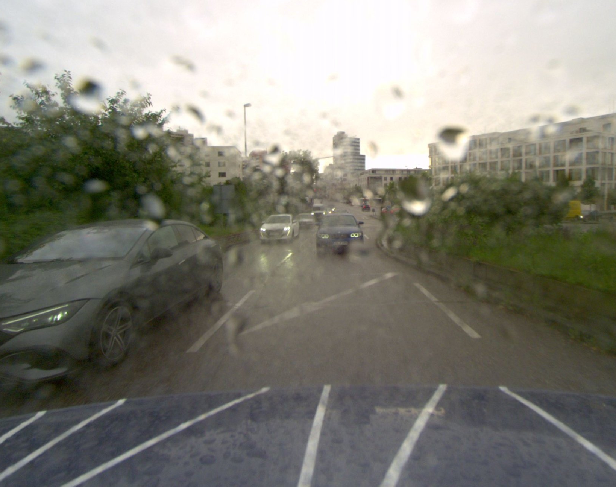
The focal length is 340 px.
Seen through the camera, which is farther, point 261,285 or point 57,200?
point 57,200

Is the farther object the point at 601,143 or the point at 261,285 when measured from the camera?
the point at 601,143

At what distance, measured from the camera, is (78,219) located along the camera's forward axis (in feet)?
34.3

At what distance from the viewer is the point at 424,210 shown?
53.5ft

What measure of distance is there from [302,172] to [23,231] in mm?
38032

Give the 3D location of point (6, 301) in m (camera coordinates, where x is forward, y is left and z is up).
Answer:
(3.45, 2.80, -0.53)

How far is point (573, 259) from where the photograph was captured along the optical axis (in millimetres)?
5329

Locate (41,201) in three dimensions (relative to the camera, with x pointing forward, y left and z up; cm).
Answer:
(1038, 770, 125)

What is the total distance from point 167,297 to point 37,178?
853 centimetres

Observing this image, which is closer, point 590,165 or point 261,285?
point 261,285

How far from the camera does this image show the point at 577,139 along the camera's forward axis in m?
68.6

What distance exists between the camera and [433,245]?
8820 millimetres

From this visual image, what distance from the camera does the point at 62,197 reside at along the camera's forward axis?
10.9 metres

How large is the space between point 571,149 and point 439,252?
85.0 meters

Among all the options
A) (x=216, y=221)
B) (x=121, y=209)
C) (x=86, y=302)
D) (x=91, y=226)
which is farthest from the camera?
(x=216, y=221)

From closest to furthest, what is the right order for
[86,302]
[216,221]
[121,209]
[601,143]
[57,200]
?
[86,302]
[57,200]
[121,209]
[216,221]
[601,143]

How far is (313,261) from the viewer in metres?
11.5

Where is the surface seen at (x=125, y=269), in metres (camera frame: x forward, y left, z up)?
(4.28, 2.15, -0.30)

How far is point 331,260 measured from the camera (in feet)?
38.0

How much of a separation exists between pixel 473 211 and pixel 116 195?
1192cm

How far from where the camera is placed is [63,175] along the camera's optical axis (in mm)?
10294

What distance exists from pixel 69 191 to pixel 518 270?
12242 mm

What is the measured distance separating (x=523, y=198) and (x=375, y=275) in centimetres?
405
